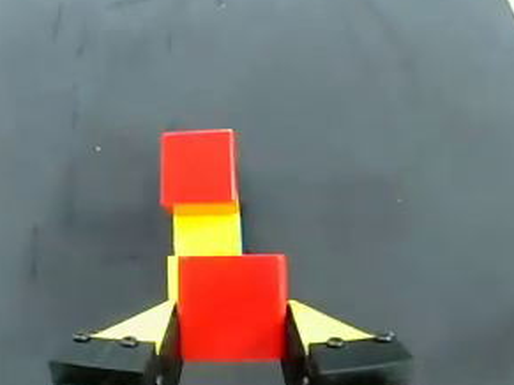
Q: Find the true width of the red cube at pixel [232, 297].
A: 3 centimeters
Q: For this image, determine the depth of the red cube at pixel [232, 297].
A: 10 centimeters
